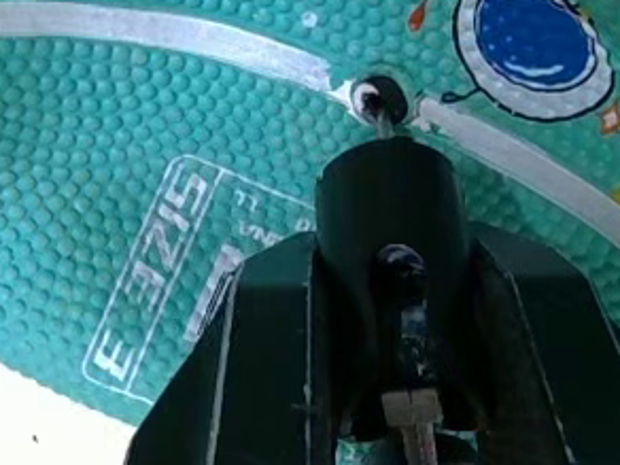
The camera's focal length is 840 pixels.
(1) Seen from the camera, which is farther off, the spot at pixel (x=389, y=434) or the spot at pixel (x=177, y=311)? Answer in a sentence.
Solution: Between the spot at pixel (x=389, y=434) and the spot at pixel (x=177, y=311), the greater distance from the camera belongs to the spot at pixel (x=177, y=311).
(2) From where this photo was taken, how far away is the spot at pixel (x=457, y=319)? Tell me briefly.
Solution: The spot at pixel (x=457, y=319) sits 85 millimeters from the camera.
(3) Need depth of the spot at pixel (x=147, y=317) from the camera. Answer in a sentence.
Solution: From the viewpoint of this photo, the spot at pixel (x=147, y=317) is 111 millimeters away.
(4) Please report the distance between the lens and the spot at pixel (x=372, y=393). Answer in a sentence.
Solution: As far as I can tell, the spot at pixel (x=372, y=393) is 85 millimeters from the camera.
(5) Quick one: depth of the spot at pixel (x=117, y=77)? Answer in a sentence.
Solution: The estimated depth of the spot at pixel (x=117, y=77) from the camera is 102 millimeters.
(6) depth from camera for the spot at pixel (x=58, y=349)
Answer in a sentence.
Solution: The spot at pixel (x=58, y=349) appears at a camera distance of 111 millimeters.
